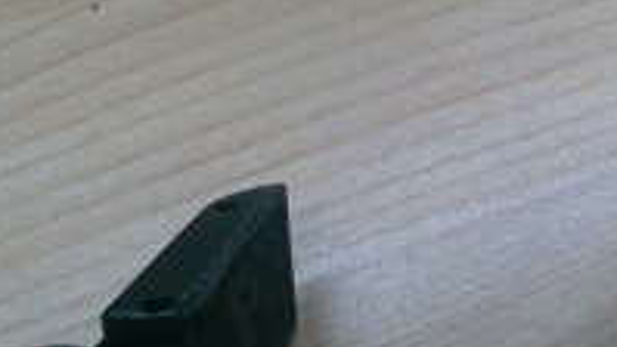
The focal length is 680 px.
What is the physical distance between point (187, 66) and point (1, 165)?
0.04m

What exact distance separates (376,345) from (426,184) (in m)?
0.03

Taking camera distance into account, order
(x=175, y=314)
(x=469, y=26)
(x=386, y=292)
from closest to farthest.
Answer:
(x=175, y=314) < (x=386, y=292) < (x=469, y=26)

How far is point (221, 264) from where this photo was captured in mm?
71

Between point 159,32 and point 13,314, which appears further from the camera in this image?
point 159,32

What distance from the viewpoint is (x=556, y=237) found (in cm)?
10.7

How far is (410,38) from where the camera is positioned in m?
0.13

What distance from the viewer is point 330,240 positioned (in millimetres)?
114

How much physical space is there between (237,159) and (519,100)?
0.174 ft

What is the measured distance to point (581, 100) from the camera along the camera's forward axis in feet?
0.39

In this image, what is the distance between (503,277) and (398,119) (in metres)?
0.04

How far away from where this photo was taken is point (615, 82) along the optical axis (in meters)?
0.12

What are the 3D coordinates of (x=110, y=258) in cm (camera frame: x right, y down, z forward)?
(-3.2, 1.4, 11.9)

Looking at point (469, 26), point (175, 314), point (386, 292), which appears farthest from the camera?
point (469, 26)

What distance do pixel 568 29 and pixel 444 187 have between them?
0.04m

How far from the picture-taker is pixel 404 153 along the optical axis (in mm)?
120

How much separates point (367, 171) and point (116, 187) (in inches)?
1.73

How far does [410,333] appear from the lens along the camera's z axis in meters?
0.10

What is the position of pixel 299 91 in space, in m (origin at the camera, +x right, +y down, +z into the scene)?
(-0.001, -0.016, 0.132)

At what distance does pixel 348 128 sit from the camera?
0.12m

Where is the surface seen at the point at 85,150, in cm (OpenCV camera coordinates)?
(-3.9, -0.4, 13.2)

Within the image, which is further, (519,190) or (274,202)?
(519,190)
